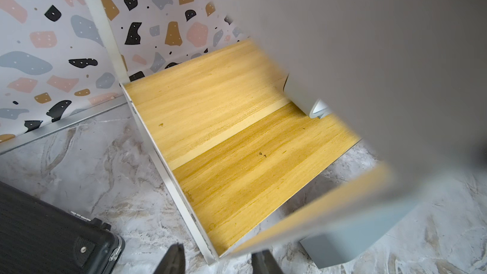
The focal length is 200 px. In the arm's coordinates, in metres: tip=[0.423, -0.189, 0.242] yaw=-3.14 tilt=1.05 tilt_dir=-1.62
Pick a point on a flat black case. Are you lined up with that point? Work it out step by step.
Flat black case: at (12, 233)
Where the gripper would land, going straight down: (205, 271)
Error right in the picture ≈ -0.229 m
Error up in the picture ≈ 0.032 m
Picture right, in the arm's axes = (cos(yaw), sin(yaw)) = (cos(-3.14), sin(-3.14)) = (-1.000, -0.002)
Picture up, in the arm's axes = (-sin(yaw), cos(yaw)) = (0.002, -1.000)
Move = error right × picture right + error up × picture up = -0.229 × (-1.000, -0.002) + 0.032 × (0.002, -1.000) = (0.229, -0.032) m
Target = tip + move = (0.423, -0.189) + (0.229, -0.032) = (0.652, -0.221) m
Length of the move = √(0.229² + (-0.032)²) = 0.231 m
Lined up (within 0.02 m)? 0.231 ≥ 0.02, so no
